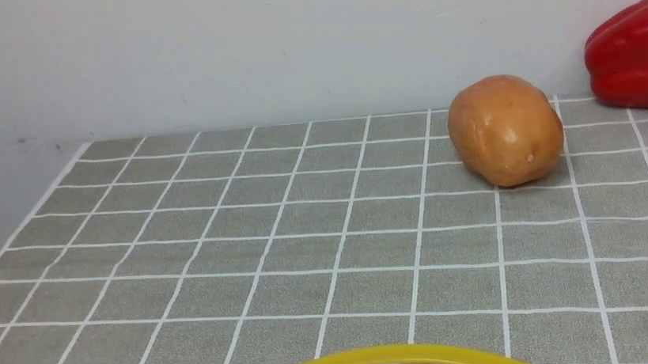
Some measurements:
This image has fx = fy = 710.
Query: When the potato at [504, 124] is dragged toward the photo's centre, which side of it trails, right or left?
Result: right
Query: Between the potato at [504, 124] and the image centre, which has the larger pixel x-coordinate, the centre or the object?
Result: the object
